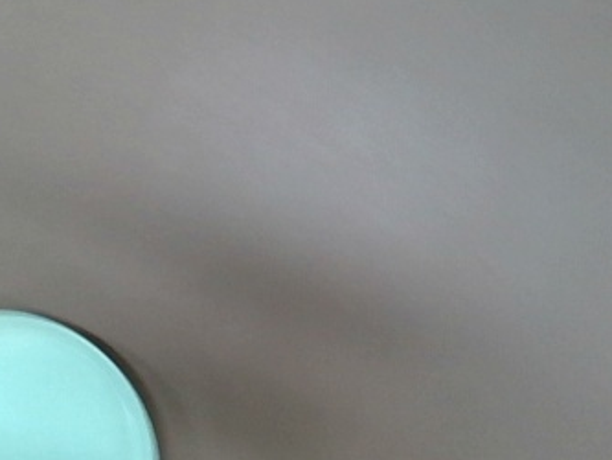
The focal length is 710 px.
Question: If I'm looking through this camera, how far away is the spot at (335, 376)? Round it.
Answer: Approximately 18 in.

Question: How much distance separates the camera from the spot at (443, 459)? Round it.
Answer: About 18 in.

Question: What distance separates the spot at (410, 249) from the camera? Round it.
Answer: 18 in or so.

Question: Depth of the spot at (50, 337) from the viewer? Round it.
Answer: Somewhere near 18 in.

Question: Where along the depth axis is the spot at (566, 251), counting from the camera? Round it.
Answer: Maybe 18 in.

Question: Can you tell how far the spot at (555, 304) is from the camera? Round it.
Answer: Depth: 18 in.

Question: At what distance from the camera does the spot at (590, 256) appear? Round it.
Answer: That's 18 in.

